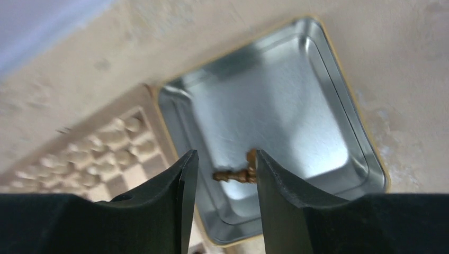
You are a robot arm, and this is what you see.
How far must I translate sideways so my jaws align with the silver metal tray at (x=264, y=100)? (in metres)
right 0.043
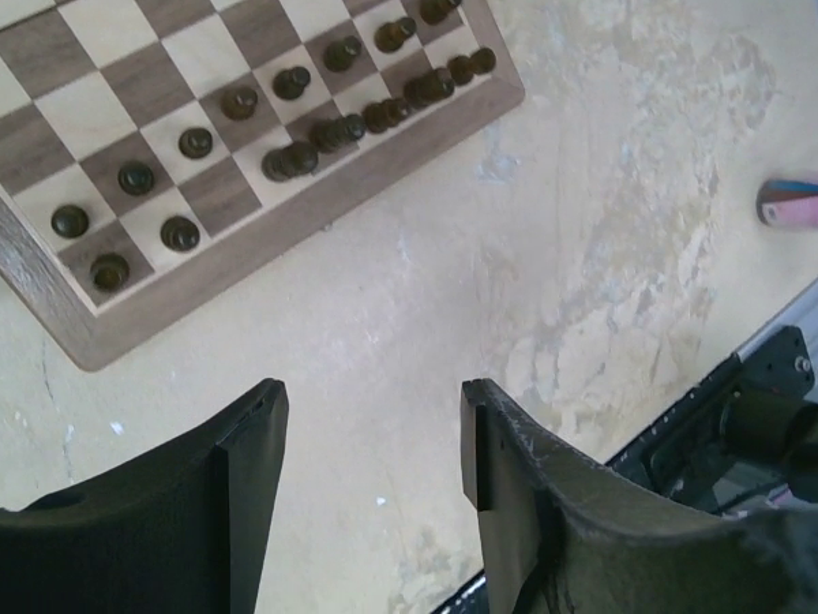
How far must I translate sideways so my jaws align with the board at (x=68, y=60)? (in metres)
left 0.144
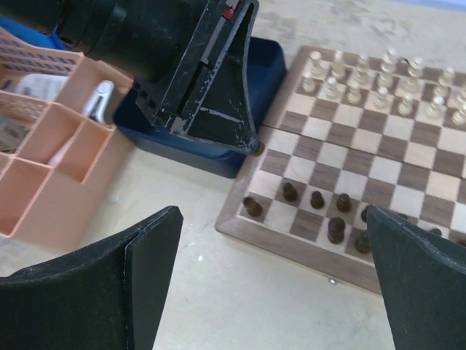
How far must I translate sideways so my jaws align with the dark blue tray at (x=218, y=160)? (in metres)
left 0.066
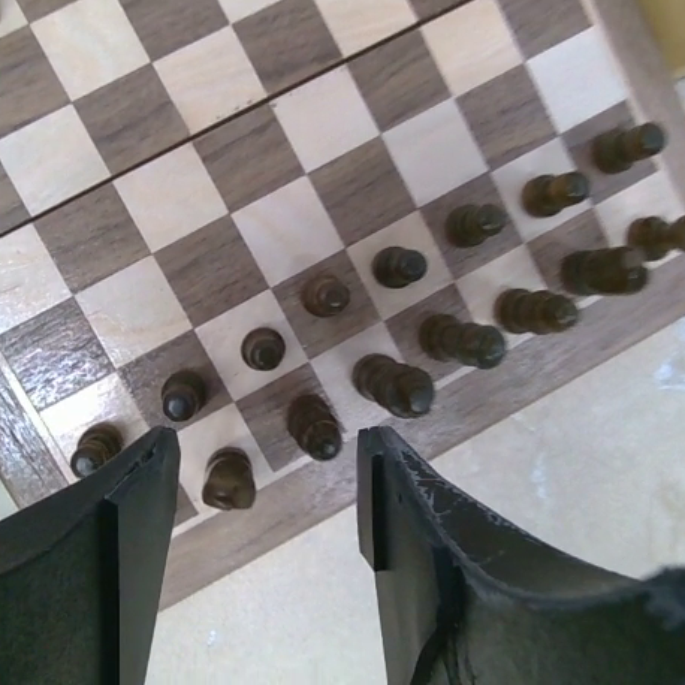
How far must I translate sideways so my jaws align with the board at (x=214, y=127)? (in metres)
left 0.026
